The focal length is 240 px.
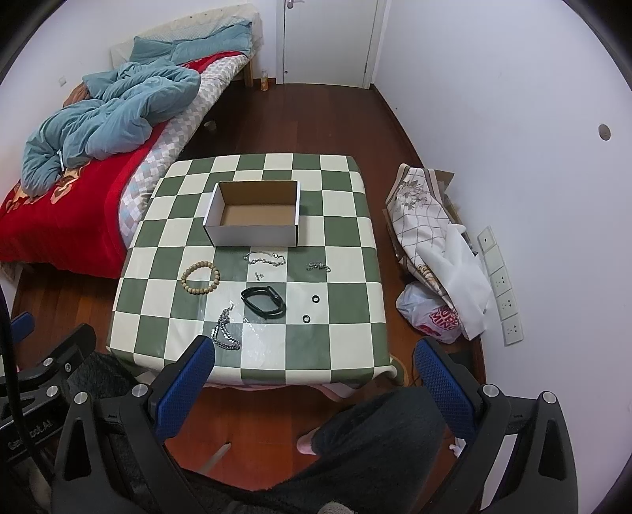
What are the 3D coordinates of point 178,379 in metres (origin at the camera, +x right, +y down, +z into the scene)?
(-0.050, 0.041, 0.073)

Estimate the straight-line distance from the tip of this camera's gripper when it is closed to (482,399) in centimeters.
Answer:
9.0

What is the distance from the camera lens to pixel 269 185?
0.497 metres

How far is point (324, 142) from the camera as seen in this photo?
1.407 m

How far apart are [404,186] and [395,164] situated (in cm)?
61.4

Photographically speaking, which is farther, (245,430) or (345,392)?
(245,430)

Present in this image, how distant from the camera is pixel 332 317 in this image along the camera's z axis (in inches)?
17.01

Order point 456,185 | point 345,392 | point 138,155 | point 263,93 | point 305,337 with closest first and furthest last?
point 305,337 → point 345,392 → point 138,155 → point 456,185 → point 263,93

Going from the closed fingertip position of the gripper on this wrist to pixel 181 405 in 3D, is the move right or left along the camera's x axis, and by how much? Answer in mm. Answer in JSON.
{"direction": "left", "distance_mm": 50}

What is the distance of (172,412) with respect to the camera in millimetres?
63

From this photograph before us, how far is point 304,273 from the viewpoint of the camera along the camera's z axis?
1.540ft

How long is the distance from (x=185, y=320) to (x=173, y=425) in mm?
397

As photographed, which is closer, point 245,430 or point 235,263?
point 235,263

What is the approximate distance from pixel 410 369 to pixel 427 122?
4.269 ft

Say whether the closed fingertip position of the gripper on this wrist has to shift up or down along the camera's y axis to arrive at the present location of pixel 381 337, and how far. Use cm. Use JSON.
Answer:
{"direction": "down", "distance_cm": 8.7}

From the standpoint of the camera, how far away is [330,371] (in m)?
0.386

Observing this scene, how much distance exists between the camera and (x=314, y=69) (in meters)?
1.789

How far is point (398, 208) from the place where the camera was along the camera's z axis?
864 millimetres

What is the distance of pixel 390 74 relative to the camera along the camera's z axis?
1469 millimetres

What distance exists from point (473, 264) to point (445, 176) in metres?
0.409

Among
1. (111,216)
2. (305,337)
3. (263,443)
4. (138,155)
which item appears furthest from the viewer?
(263,443)

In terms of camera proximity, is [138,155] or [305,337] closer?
[305,337]

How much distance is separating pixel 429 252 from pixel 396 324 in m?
0.304

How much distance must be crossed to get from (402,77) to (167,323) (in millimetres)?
1988

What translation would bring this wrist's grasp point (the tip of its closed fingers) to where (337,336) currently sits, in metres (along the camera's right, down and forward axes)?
(0.040, 0.082, 0.287)

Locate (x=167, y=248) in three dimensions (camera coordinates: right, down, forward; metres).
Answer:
(-0.329, -0.046, 0.475)

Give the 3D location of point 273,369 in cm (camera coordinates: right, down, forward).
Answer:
(-6.9, 16.8, 38.2)
